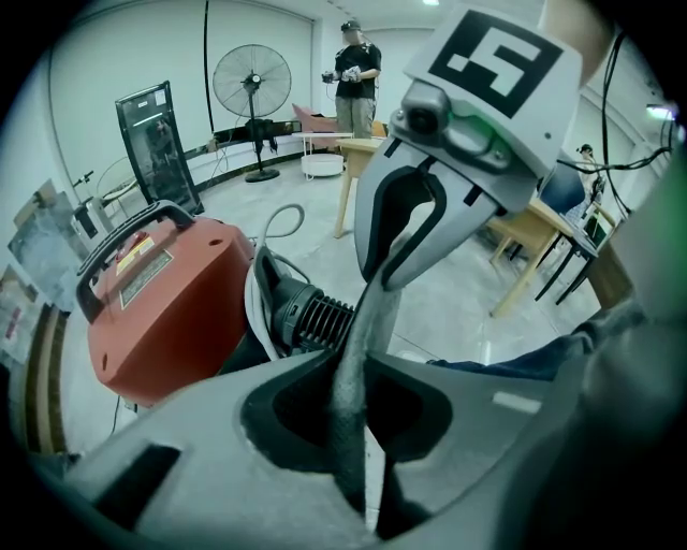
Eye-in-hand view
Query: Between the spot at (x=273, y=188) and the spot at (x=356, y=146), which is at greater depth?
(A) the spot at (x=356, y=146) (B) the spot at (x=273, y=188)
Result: B
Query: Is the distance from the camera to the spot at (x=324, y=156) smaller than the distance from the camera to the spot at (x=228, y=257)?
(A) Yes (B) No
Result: B
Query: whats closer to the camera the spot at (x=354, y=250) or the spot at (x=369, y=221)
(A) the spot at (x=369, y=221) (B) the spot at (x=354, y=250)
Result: A
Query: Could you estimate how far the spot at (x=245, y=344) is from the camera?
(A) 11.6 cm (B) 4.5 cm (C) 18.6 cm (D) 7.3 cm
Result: A
